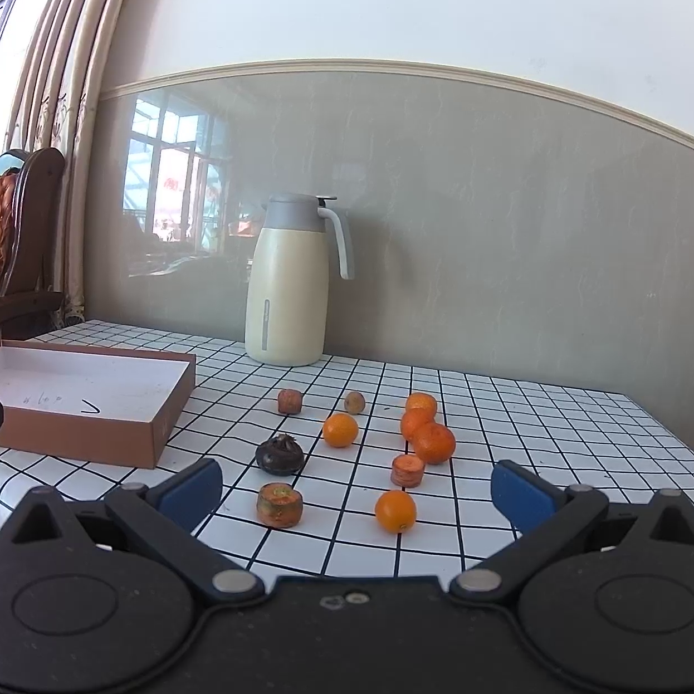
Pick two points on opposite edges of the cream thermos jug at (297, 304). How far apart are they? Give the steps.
True span: about 26.8 cm
Edges: (289, 366), (313, 196)
Span in the image = sqrt((313 - 289)^2 + (366 - 196)^2) = 172 px
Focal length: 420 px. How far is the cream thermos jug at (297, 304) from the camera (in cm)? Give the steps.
Depth = focal length * true span / span in the image = 420 * 26.8 / 172 = 65.4 cm
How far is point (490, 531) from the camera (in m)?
0.304
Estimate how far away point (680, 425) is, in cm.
71.4
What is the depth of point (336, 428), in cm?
41.2
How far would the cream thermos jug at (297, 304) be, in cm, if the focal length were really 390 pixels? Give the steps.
Depth = focal length * true span / span in the image = 390 * 26.8 / 172 = 60.8 cm
